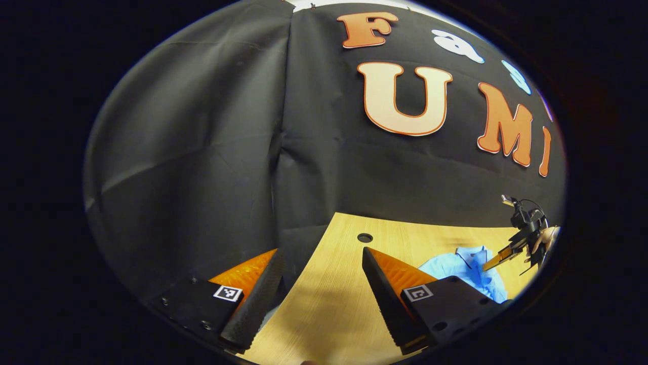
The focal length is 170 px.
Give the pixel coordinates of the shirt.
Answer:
(466, 268)

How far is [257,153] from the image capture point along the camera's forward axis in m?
0.442

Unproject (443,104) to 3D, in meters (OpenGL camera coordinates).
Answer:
(0.394, 0.308, -0.356)

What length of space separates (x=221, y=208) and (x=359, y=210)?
495mm

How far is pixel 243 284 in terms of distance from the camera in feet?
0.259

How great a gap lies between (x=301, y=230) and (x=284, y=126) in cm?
46.8

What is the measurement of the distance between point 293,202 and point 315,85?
1.654ft

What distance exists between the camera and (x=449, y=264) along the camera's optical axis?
332mm

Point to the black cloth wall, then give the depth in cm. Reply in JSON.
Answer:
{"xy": [203, 152], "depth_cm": 32.2}

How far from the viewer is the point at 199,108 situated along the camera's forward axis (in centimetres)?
27.2

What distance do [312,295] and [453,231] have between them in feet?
2.058

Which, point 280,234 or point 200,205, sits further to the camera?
point 280,234

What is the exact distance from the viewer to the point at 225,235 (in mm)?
415

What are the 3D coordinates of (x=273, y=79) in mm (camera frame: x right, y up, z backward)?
(-168, 403, -407)

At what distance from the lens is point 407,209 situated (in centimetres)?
56.1

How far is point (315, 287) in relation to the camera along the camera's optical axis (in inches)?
12.60

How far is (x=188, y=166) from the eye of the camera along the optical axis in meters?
0.297

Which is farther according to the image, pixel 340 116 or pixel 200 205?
pixel 340 116

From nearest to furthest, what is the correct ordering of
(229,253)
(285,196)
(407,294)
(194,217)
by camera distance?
1. (407,294)
2. (194,217)
3. (229,253)
4. (285,196)
